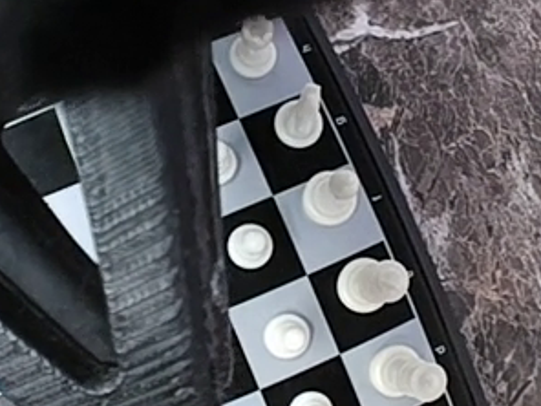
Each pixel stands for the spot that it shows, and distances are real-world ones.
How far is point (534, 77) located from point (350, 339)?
0.484 ft

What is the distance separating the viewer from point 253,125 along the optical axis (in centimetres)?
23.4

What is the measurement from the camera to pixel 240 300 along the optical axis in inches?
8.79

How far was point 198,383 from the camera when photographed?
0.248ft

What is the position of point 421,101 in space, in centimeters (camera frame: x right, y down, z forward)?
(6.5, -4.2, 26.1)

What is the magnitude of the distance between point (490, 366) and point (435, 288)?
0.163ft

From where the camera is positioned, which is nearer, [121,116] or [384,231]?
[121,116]

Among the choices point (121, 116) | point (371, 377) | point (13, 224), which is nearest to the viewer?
point (121, 116)

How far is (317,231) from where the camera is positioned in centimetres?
23.1

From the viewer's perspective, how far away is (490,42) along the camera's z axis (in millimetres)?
270

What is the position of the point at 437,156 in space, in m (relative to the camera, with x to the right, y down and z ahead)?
(0.071, -0.019, 0.258)

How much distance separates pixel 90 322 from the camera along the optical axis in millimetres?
83

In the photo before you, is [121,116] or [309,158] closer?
[121,116]

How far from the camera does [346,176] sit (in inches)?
8.90

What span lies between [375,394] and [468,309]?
0.186 ft

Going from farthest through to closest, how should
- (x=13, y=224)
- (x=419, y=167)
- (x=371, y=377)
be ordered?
(x=419, y=167) > (x=371, y=377) > (x=13, y=224)

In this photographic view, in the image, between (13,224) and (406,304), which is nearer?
(13,224)

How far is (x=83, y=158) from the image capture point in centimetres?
6.5

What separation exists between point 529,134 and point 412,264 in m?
0.09

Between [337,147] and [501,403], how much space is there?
0.423 ft

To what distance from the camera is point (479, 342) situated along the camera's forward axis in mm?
249

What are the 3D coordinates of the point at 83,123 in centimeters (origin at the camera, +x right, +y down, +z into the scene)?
(-2.0, -0.8, 6.4)

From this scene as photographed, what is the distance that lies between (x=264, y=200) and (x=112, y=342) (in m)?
0.15
